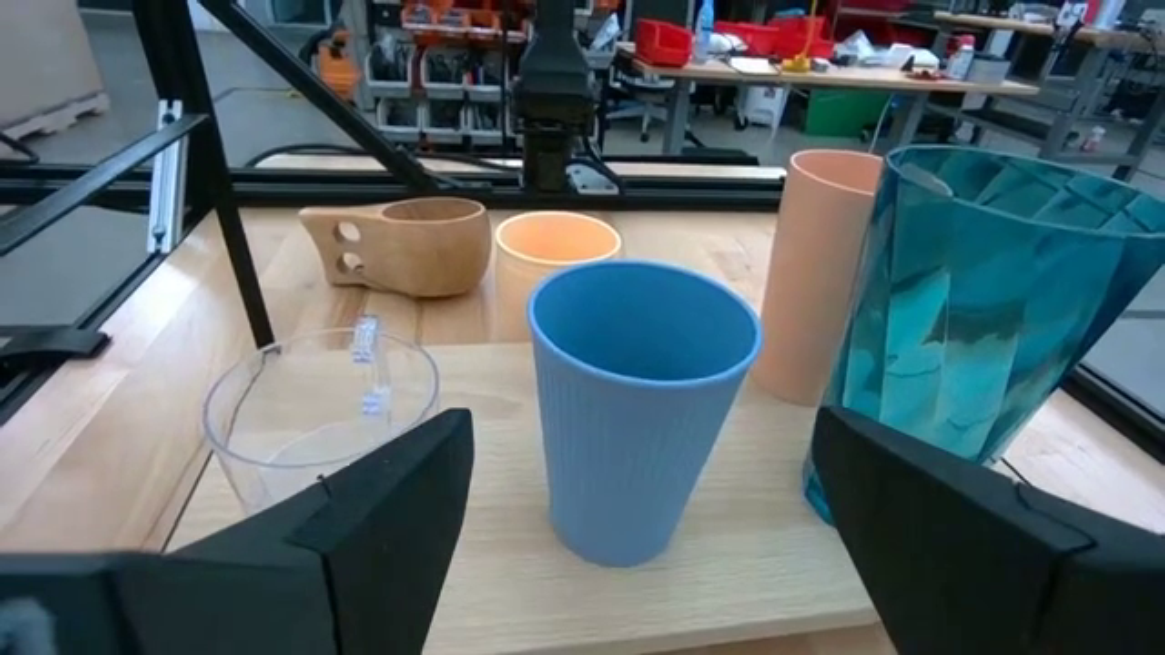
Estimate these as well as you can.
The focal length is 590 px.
If the tan mug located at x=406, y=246 got shoved toward the blue cup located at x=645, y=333, would it move to the right from the camera's view?
[A] yes
[B] no
A
To centre the tan mug by extending the frame, which side should I extend, left or right?
[A] right
[B] left
B
If the two were slid sideways, each keeping its distance from the camera, until they overlapped in the picture, which of the teal tumbler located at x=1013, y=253 or the tan mug would be partly hidden?
[A] the teal tumbler
[B] the tan mug
B
Suppose a hand passes sideways just in front of the lens, blocking the blue cup earlier than the teal tumbler. From which side, left or right, did it enter?
[A] left
[B] right
A
Moving the teal tumbler which way, left or right, would make it less off-centre in the picture?
[A] left
[B] right
A
Consider two claims. First: the tan mug is farther from the lens than the blue cup. Second: the blue cup is farther from the lens than the tan mug. Which one is correct, the second claim or the first claim?
[A] the first claim
[B] the second claim
A
